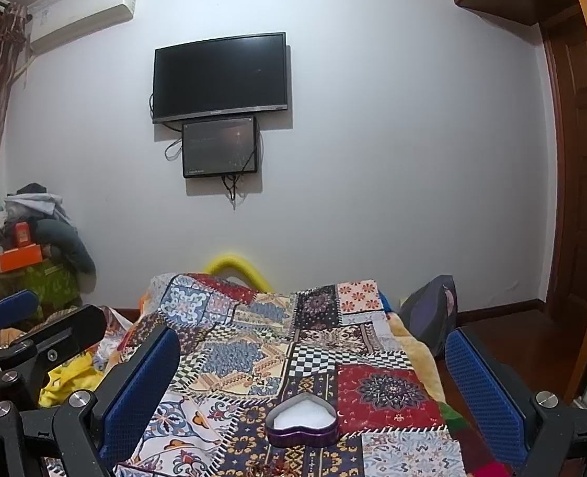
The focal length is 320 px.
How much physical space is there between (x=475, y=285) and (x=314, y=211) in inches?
44.26

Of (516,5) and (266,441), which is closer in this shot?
(266,441)

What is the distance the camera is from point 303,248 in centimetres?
173.3

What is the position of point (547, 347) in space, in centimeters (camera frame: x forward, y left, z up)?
(139.4, -149.1, -64.6)

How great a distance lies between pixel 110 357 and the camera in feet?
2.496

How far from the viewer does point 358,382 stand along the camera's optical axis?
0.504m

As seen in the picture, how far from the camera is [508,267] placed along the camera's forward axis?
176.7 centimetres

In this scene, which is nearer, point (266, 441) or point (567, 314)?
point (266, 441)

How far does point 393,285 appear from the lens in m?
1.774

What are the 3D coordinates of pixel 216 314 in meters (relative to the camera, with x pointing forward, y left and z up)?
(0.882, 0.220, -0.213)

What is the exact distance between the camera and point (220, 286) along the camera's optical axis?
1.045 m

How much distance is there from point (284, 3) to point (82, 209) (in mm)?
1706

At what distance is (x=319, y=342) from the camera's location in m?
0.822

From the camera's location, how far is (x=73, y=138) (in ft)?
5.292

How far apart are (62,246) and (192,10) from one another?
1.558m

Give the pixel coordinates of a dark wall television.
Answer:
(221, 76)

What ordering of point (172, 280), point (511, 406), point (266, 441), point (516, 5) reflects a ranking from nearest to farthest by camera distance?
point (511, 406), point (266, 441), point (172, 280), point (516, 5)

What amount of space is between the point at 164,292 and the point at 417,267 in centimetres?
138.8

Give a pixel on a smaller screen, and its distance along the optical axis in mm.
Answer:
[219,147], 1570 mm
